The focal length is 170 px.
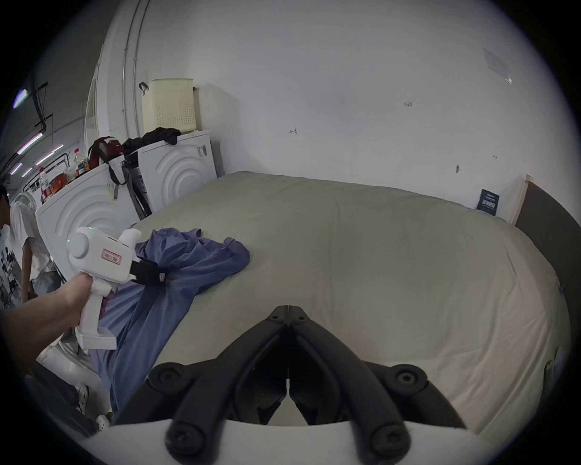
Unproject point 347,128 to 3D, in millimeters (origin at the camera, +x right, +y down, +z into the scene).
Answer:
(301, -556, 777)

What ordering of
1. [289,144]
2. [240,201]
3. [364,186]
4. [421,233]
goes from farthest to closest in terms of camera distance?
1. [289,144]
2. [364,186]
3. [240,201]
4. [421,233]

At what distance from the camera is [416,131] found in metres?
0.62

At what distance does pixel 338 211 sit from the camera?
0.56 metres

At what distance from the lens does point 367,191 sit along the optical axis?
0.73 meters

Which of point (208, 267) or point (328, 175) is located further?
point (328, 175)

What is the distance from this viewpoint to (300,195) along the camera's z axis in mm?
691

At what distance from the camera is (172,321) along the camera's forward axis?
0.24 meters

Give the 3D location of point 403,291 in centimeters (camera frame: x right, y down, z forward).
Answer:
(22.1, 11.5, 27.8)

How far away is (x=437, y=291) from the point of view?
0.848 ft

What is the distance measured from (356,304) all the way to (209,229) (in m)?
0.46

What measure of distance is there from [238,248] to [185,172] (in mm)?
873

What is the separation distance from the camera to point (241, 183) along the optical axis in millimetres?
876

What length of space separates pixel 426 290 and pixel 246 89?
4.350 feet

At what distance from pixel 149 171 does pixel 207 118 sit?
0.71 meters

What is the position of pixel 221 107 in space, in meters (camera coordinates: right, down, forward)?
(-0.506, -0.918, 0.978)

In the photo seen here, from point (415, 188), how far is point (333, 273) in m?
0.82

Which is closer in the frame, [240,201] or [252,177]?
[240,201]

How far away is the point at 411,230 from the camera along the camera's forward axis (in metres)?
0.44

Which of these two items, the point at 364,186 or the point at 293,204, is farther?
the point at 364,186

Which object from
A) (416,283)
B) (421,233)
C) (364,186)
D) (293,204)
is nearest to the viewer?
(416,283)

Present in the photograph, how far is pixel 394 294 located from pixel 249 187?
75.1 cm

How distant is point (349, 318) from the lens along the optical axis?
0.25 m
